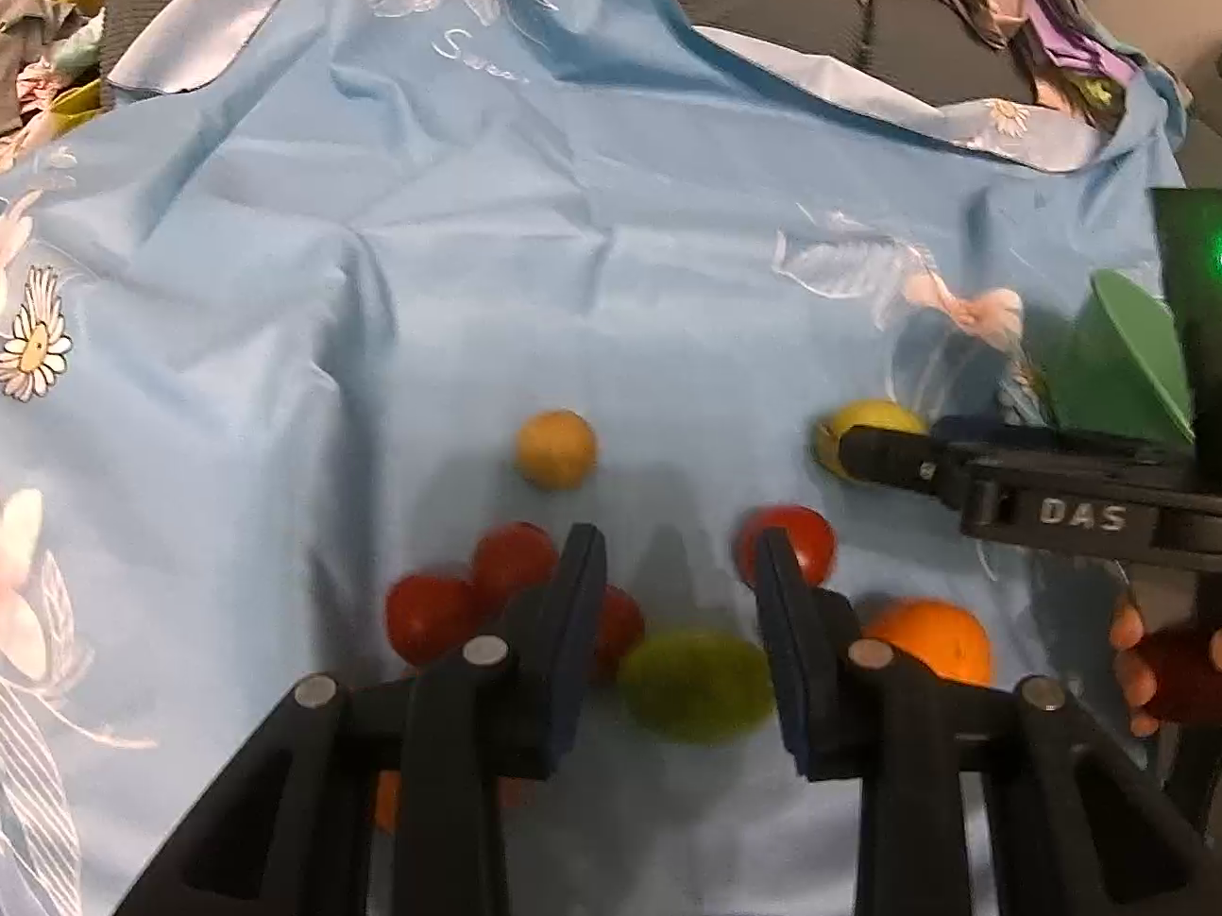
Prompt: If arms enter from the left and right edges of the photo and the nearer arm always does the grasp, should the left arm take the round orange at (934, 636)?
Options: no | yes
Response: no

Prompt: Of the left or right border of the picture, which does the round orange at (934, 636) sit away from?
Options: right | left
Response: left

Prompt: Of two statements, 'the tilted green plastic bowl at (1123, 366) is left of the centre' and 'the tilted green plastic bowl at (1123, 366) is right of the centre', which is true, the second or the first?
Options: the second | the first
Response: the second

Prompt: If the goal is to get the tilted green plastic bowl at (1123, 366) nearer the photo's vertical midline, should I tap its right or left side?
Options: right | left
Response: right

